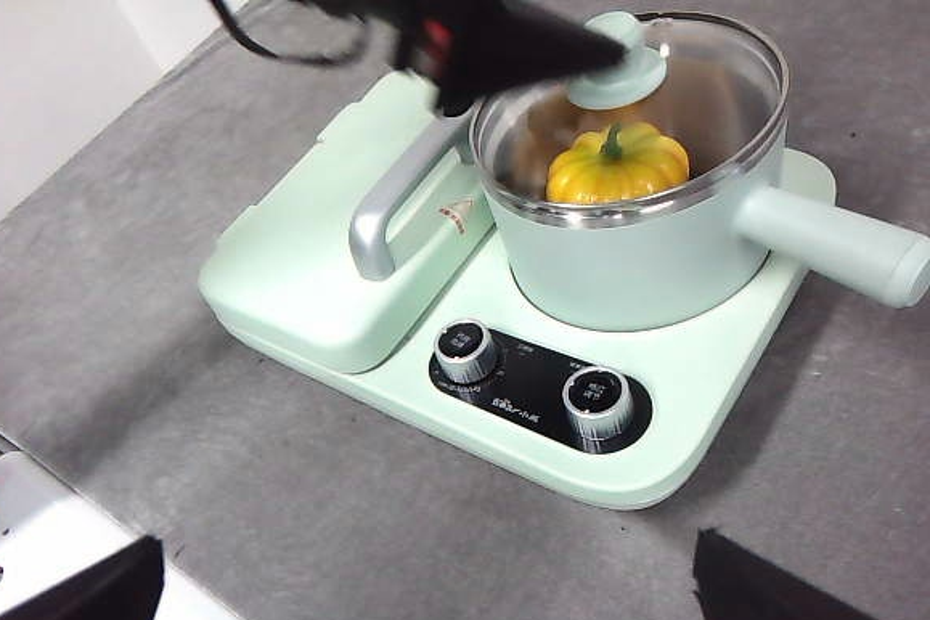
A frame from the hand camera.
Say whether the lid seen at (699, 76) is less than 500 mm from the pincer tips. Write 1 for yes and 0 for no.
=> 1
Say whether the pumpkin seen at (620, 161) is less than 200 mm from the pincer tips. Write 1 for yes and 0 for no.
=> 0
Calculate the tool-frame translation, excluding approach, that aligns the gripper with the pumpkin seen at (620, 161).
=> right: 106 mm / up: 41 mm
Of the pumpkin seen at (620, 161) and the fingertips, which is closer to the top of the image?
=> the pumpkin seen at (620, 161)
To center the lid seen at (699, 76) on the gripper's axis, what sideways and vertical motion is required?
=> right: 146 mm / up: 84 mm
